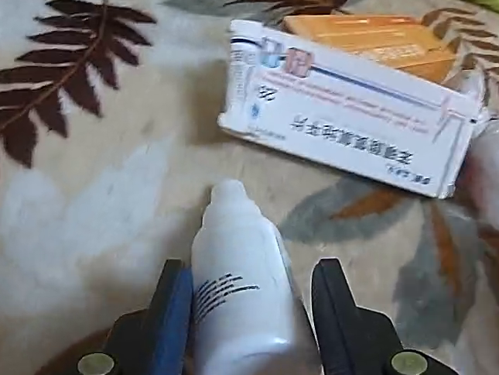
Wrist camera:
Width-wise, the white box comes in at 5.2 centimeters.
